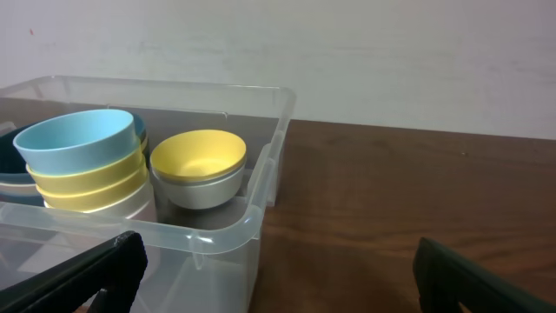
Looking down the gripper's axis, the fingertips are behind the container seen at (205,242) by 5.0cm.
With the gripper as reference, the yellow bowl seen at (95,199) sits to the left.
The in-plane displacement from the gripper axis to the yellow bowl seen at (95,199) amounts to 13.2cm to the left and 4.4cm down.
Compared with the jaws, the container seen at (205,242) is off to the left.
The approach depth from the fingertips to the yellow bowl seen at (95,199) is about 10.0cm.
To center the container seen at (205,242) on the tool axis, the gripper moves 3.9cm to the left and 3.7cm down.
